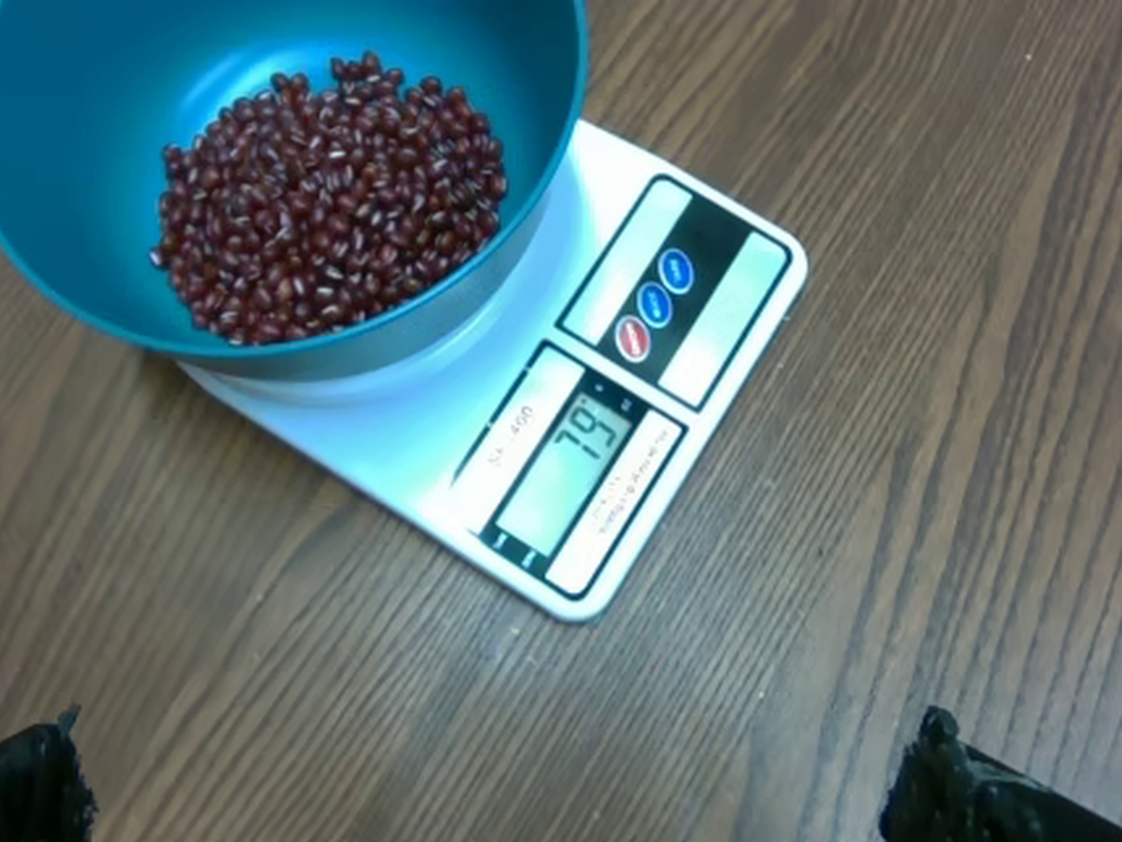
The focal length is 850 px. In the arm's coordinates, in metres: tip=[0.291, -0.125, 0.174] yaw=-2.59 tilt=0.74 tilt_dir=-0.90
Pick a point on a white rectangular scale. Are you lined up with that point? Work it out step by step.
White rectangular scale: at (520, 436)
Where the gripper would land if it went straight down: (559, 735)
Error right in the image: about -0.011 m
Error up in the image: about 0.093 m
Image right, in the arm's axes = (cos(yaw), sin(yaw)) = (cos(-2.59), sin(-2.59)) = (-0.852, -0.524)
Image up, in the arm's axes = (-sin(yaw), cos(yaw)) = (0.524, -0.852)
Move = error right * image right + error up * image up = -0.011 * (-0.852, -0.524) + 0.093 * (0.524, -0.852) = (0.058, -0.073) m
Target = tip + move = (0.291, -0.125) + (0.058, -0.073) = (0.349, -0.198) m
Distance to move = sqrt(0.058^2 + (-0.073)^2) = 0.093 m
Lined up (within 0.02 m)? 0.093 >= 0.02, so no
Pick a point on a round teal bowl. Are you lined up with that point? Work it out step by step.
Round teal bowl: at (108, 77)
Where the gripper would land if it went straight down: (559, 735)
Error right in the image: about -0.139 m
Error up in the image: about 0.198 m
Image right, in the arm's axes = (cos(yaw), sin(yaw)) = (cos(-2.59), sin(-2.59)) = (-0.852, -0.524)
Image up, in the arm's axes = (-sin(yaw), cos(yaw)) = (0.524, -0.852)
Move = error right * image right + error up * image up = -0.139 * (-0.852, -0.524) + 0.198 * (0.524, -0.852) = (0.222, -0.096) m
Target = tip + move = (0.291, -0.125) + (0.222, -0.096) = (0.513, -0.221) m
Distance to move = sqrt(0.222^2 + (-0.096)^2) = 0.242 m
Lined up (within 0.02 m)? 0.242 >= 0.02, so no
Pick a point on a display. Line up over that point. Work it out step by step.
Display: at (585, 441)
Where the gripper would land if it went straight down: (559, 735)
Error right in the image: about 0.009 m
Error up in the image: about 0.092 m
Image right, in the arm's axes = (cos(yaw), sin(yaw)) = (cos(-2.59), sin(-2.59)) = (-0.852, -0.524)
Image up, in the arm's axes = (-sin(yaw), cos(yaw)) = (0.524, -0.852)
Move = error right * image right + error up * image up = 0.009 * (-0.852, -0.524) + 0.092 * (0.524, -0.852) = (0.041, -0.083) m
Target = tip + move = (0.291, -0.125) + (0.041, -0.083) = (0.332, -0.208) m
Distance to move = sqrt(0.041^2 + (-0.083)^2) = 0.093 m
Lined up to begin with (within 0.02 m)? 0.093 >= 0.02, so no
